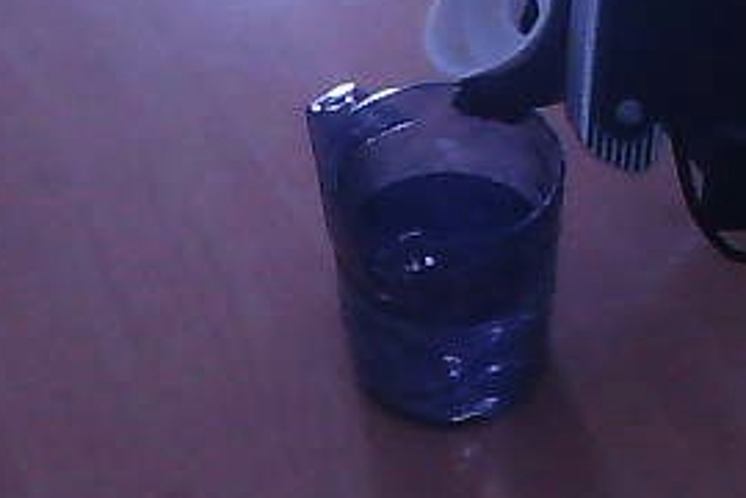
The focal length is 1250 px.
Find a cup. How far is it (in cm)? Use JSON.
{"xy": [443, 197], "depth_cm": 44.6}
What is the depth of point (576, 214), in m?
0.53
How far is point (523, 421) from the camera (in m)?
0.45
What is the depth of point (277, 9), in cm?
61.9
